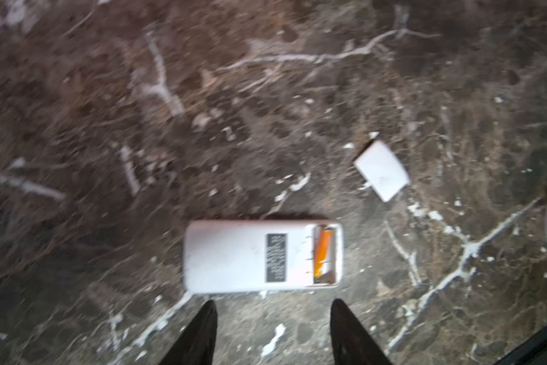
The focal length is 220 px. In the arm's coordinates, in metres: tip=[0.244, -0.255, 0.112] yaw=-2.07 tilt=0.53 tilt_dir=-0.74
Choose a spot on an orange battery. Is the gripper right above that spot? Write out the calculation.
Orange battery: at (326, 233)
Where the gripper would land: (254, 259)
Offset right in the picture: about 0.062 m
Offset up in the picture: about 0.019 m
Picture right, in the arm's axes = (cos(yaw), sin(yaw)) = (cos(-2.07), sin(-2.07)) = (-0.479, -0.878)
Picture up, in the arm's axes = (-sin(yaw), cos(yaw)) = (0.878, -0.479)
Move = offset right * picture right + offset up * picture up = 0.062 * (-0.479, -0.878) + 0.019 * (0.878, -0.479) = (-0.013, -0.064) m
New position = tip + move = (0.244, -0.255) + (-0.013, -0.064) = (0.231, -0.319) m
Distance to move = sqrt((-0.013)^2 + (-0.064)^2) = 0.065 m
Lined up (within 0.02 m)? 0.065 >= 0.02, so no
